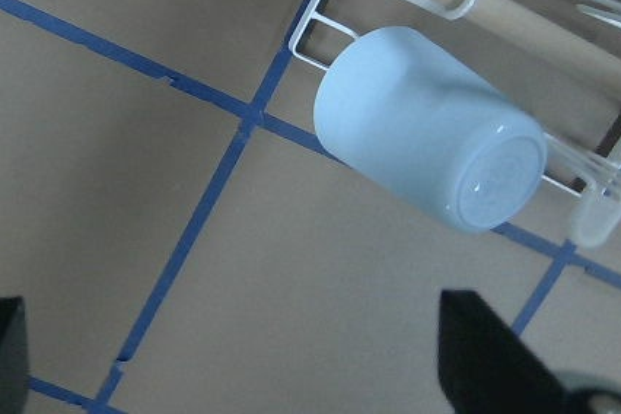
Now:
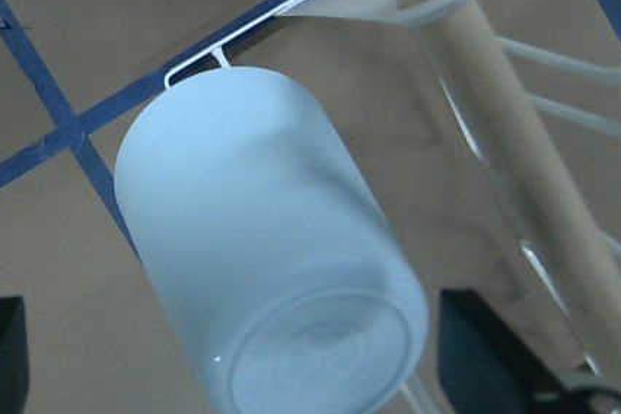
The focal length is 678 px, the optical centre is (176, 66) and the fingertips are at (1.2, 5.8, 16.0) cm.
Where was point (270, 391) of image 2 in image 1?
[482, 208]
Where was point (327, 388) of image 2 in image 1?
[509, 192]
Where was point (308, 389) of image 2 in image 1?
[499, 197]
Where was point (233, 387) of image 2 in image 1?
[463, 216]
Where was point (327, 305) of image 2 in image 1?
[492, 154]
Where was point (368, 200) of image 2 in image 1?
[480, 85]
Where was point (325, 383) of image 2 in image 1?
[507, 190]
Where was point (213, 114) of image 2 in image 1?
[364, 84]
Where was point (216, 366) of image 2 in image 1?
[449, 211]
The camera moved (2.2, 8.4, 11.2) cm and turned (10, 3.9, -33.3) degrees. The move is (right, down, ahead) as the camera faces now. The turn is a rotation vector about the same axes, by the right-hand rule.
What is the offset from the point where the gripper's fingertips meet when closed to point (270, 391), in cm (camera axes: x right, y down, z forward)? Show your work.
In image 1: (482, 208)
Lens distortion: small
With the camera's turn undone = (482, 208) rotated by (-10, -3.9, 33.3) degrees = (283, 469)
Disparity in y = 469 − 391 = 78 px
Pixels from centre = 469 − 66 = 403 px
Depth = (focal length × move down − pixels from centre × move ahead) / disparity = (678 × 8.4 − 403 × 11.2) / 78 = (5695.2 − 4513.6) / 78 = 1181.6 / 78 = 15.1 cm
Right of the camera = (x − centre x) × depth / focal length = (270 − 176) × 15.1 / 678 = 2.1 cm
Down from the camera = (y − centre y) × depth / focal length = (391 − 66) × 15.1 / 678 = 7.2 cm
Offset = (right, down, depth) − fingertips = (2.1, 7.2, 15.1) − (1.2, 5.8, 16.0) = (0.9, 1.4, -0.9) cm
Would closing now pinch that exact spot? maybe
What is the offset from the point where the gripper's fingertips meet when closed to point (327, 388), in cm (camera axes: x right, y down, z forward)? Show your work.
In image 1: (509, 192)
Lens distortion: small
With the camera's turn undone = (509, 192) rotated by (-10, -3.9, 33.3) degrees = (315, 469)
Disparity in y = 469 − 388 = 81 px
Pixels from centre = 469 − 66 = 403 px
Depth = (focal length × move down − pixels from centre × move ahead) / disparity = (678 × 8.4 − 403 × 11.2) / 81 = (5695.2 − 4513.6) / 81 = 1181.6 / 81 = 14.6 cm
Right of the camera = (x − centre x) × depth / focal length = (327 − 176) × 14.6 / 678 = 3.3 cm
Down from the camera = (y − centre y) × depth / focal length = (388 − 66) × 14.6 / 678 = 6.9 cm
Offset = (right, down, depth) − fingertips = (3.3, 6.9, 14.6) − (1.2, 5.8, 16.0) = (2.1, 1.1, -1.4) cm
Would closing now pinch that exact spot? maybe
